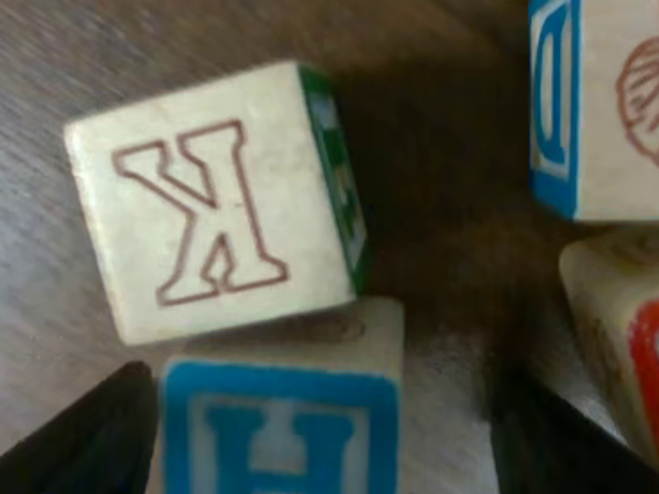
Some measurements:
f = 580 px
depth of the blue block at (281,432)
7.1 cm or so.
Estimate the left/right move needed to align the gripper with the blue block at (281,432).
From here, 0.5 cm to the left.
